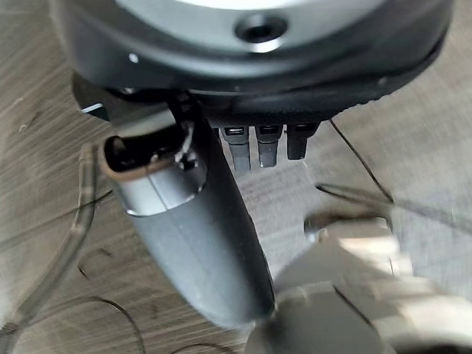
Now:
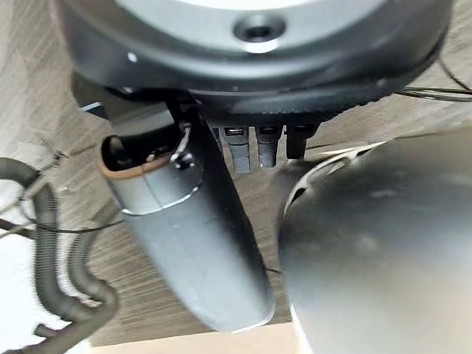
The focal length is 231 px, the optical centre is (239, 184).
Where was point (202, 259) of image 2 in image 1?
moved
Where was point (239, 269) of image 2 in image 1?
moved
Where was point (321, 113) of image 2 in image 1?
on the gripper
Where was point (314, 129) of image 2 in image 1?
on the gripper
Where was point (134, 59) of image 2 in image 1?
on the gripper
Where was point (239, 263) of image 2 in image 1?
moved
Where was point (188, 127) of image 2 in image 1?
on the gripper
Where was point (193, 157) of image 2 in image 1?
on the gripper
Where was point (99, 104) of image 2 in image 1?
on the gripper
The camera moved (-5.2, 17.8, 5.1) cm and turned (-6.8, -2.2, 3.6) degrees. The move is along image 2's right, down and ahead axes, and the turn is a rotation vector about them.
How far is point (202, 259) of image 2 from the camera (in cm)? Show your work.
In image 1: it moved, so can't triangulate
Depth by eye ≈ 7.1 cm
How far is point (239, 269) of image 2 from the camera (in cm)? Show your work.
In image 1: it moved, so can't triangulate
Depth by eye ≈ 7.8 cm
